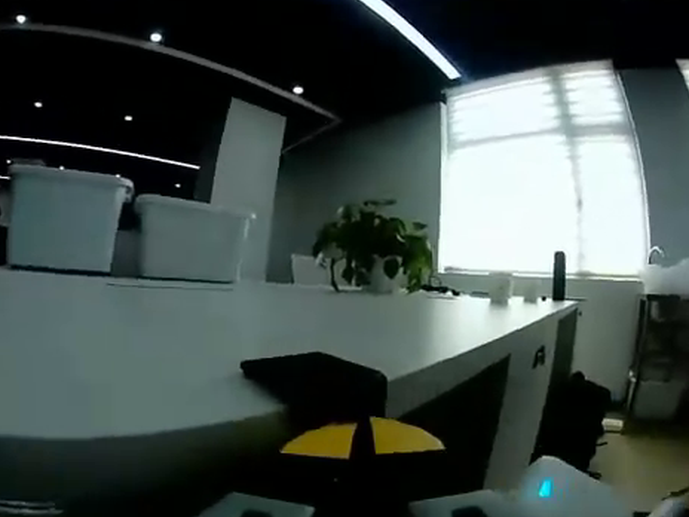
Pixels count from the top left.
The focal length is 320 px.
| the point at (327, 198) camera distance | 3.72 metres |
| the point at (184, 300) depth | 0.41 metres |
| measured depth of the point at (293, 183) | 4.30 metres |
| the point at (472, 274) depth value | 2.24 metres |
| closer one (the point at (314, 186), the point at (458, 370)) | The point at (458, 370) |
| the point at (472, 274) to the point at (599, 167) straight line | 1.32 metres |
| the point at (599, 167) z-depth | 1.64 metres |
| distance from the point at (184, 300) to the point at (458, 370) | 0.38 metres |
